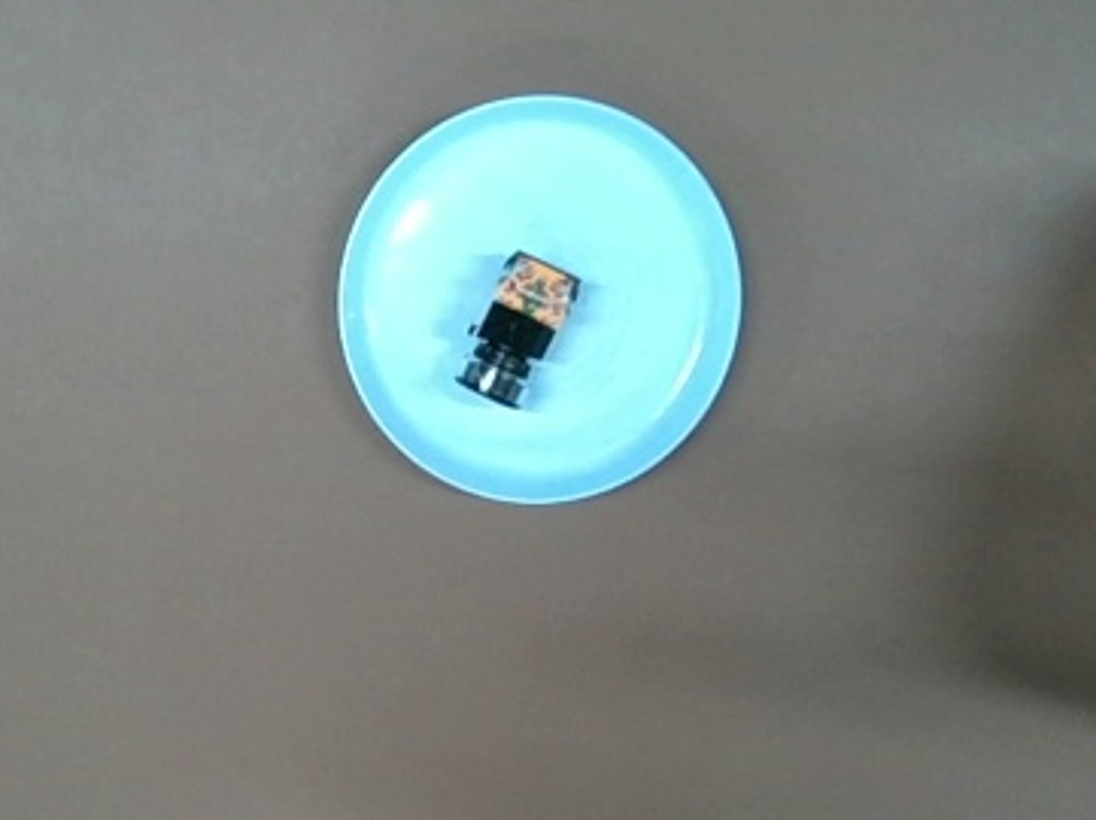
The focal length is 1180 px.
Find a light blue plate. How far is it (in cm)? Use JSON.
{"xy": [563, 177], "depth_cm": 54.4}
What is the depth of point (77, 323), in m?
0.581
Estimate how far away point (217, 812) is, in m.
0.636
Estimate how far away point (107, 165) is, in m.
0.563
